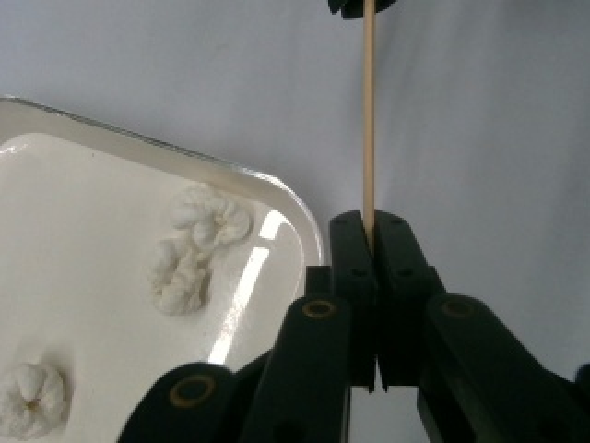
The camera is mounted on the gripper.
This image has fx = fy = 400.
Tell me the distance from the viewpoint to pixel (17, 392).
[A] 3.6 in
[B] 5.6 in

B

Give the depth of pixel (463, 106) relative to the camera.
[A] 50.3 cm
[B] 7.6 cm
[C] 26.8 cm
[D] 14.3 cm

D

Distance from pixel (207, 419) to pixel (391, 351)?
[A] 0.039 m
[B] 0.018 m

A

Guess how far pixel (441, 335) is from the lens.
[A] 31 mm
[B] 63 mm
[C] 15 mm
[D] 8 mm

B

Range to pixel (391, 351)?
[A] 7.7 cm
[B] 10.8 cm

A

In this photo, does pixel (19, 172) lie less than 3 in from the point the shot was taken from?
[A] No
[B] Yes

A

